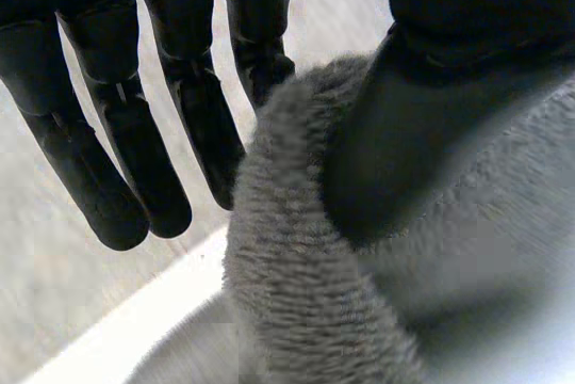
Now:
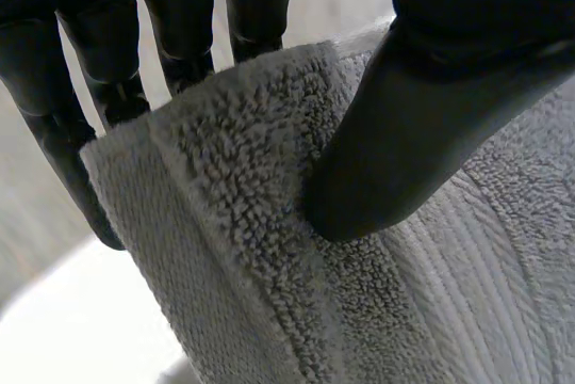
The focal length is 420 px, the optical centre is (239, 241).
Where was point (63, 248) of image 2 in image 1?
out of view
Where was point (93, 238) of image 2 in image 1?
out of view
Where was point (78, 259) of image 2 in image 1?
out of view
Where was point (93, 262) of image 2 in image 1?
out of view
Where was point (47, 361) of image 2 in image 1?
out of view
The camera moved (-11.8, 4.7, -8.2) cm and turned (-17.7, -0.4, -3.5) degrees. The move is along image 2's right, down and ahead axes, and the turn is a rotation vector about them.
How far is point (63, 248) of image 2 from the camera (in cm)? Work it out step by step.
Same point in image 1: out of view, so can't triangulate
Estimated depth: about 67.7 cm
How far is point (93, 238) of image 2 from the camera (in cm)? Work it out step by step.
Same point in image 1: out of view, so can't triangulate
Estimated depth: about 67.9 cm
